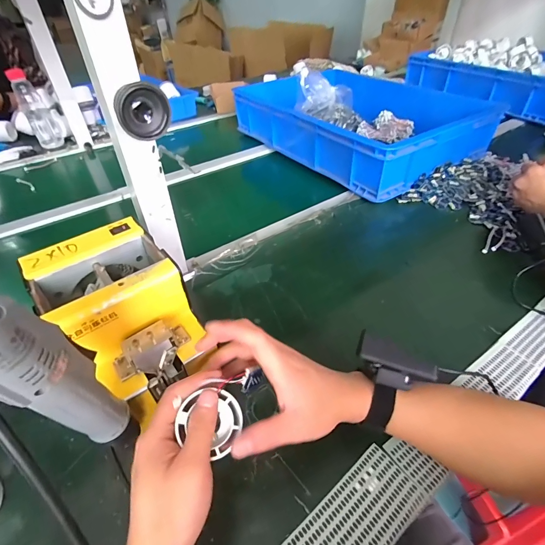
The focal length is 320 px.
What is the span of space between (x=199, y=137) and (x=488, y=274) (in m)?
1.027

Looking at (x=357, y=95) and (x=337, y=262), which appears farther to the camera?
(x=357, y=95)

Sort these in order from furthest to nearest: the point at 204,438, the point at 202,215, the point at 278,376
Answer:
the point at 202,215, the point at 278,376, the point at 204,438

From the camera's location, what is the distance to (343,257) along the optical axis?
0.560 meters

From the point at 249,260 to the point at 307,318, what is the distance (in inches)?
5.95

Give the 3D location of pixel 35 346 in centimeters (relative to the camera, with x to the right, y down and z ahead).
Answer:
(-12.5, 3.9, 16.8)

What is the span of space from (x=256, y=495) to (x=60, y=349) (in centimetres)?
22.9

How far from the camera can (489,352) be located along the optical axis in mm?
416

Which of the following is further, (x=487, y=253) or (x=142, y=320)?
(x=487, y=253)

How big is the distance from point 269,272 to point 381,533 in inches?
13.82

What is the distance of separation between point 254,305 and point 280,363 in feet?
0.666

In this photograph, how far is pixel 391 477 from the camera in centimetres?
30.8

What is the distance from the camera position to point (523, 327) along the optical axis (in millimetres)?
435

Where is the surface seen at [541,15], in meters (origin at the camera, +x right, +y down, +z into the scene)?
(1.236, -1.183, 1.471)

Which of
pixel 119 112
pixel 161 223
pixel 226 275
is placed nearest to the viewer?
pixel 119 112

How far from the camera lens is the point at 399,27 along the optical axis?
5.142 feet

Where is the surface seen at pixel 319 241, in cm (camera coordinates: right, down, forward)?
(8.5, -5.6, 58.4)

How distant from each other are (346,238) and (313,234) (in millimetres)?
62

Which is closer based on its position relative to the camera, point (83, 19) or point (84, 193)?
point (83, 19)

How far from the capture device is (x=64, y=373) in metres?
0.191

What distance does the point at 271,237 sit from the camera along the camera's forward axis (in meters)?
0.572

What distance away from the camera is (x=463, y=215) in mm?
633

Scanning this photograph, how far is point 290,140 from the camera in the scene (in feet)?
2.643
